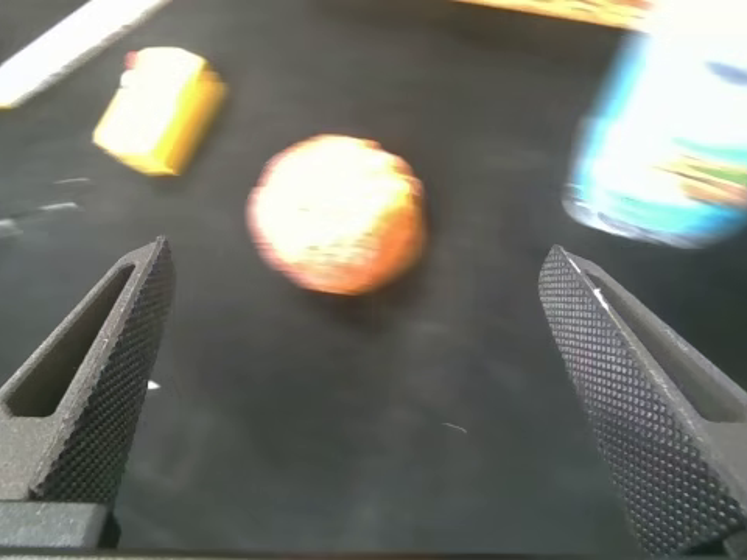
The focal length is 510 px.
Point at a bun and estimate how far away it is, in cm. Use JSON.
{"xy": [338, 213], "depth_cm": 22.2}
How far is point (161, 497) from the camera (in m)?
0.271
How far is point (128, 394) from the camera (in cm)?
9.7
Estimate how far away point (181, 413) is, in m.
0.278
